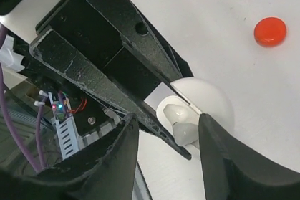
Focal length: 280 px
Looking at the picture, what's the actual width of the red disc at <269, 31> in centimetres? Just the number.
4.9

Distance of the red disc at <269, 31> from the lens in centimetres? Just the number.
43.2

